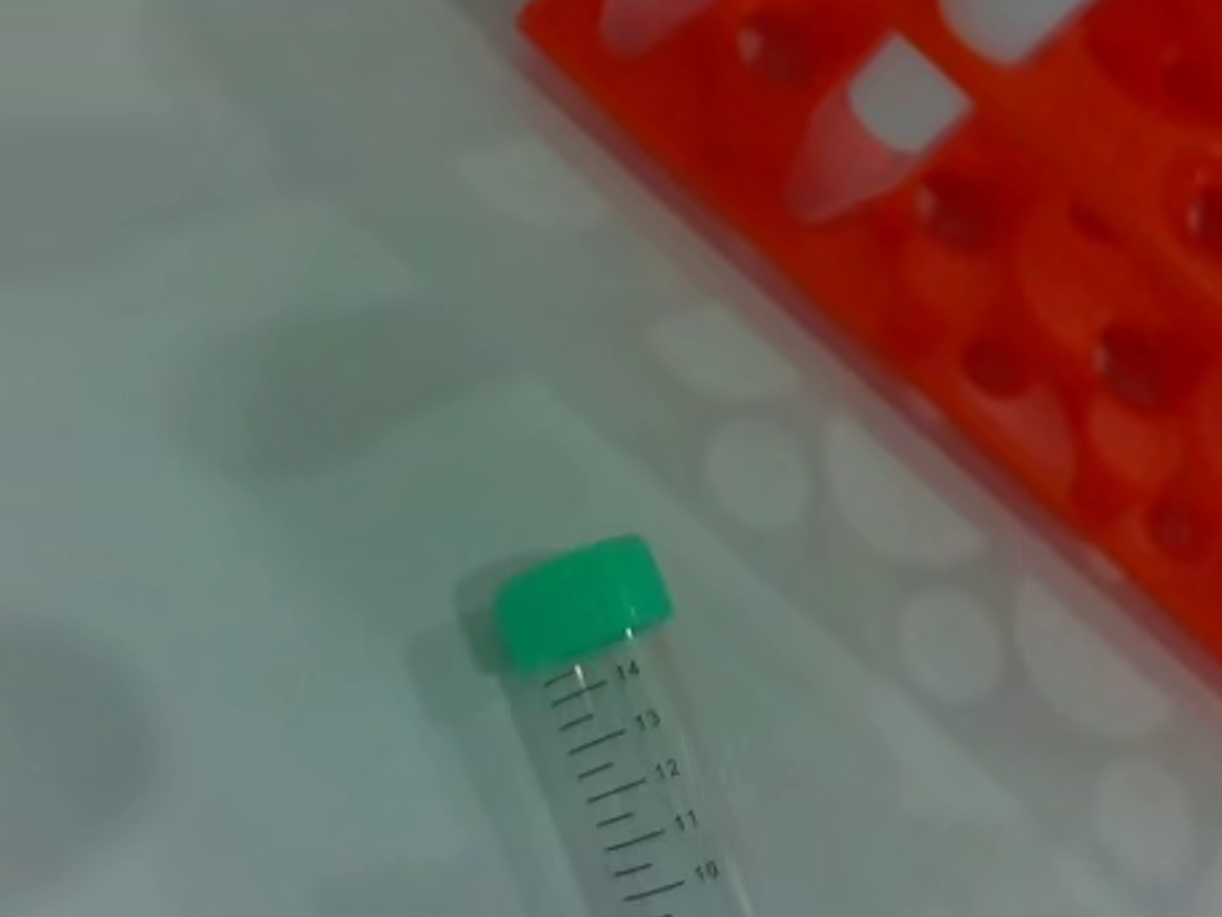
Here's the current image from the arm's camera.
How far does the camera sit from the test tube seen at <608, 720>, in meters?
0.198 meters
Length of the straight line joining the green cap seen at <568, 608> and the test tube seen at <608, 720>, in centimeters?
1.5 centimeters
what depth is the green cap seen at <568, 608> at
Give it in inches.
7.7 inches
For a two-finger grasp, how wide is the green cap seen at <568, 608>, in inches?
0.5 inches
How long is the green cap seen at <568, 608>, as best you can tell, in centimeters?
2.1 centimeters
